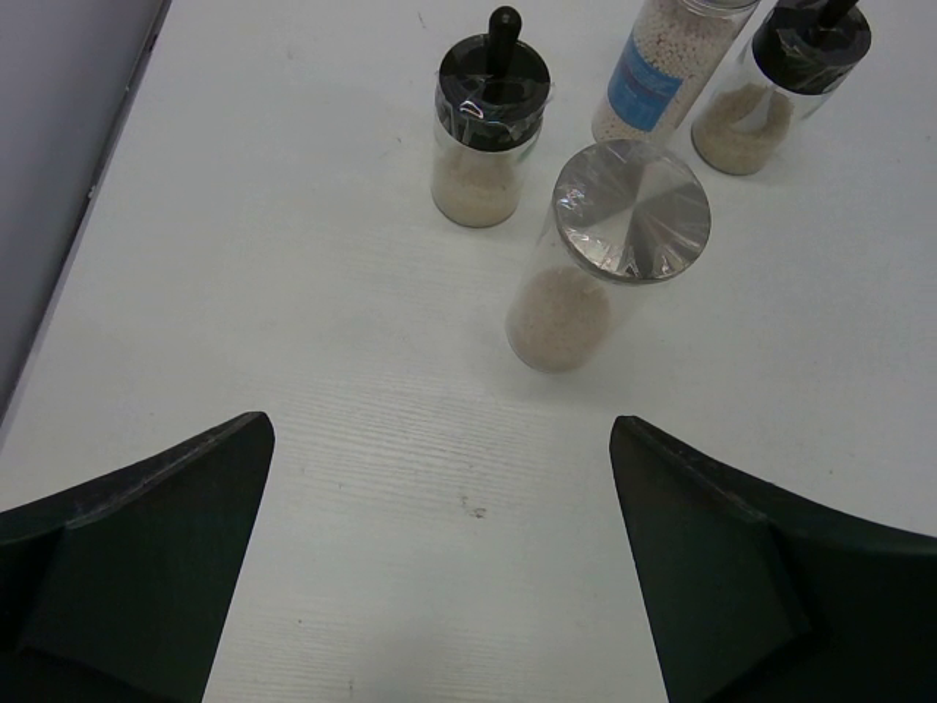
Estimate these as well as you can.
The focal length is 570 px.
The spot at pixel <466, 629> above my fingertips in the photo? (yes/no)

no

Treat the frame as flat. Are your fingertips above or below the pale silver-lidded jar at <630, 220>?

below

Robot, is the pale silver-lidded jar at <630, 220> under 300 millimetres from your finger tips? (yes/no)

yes

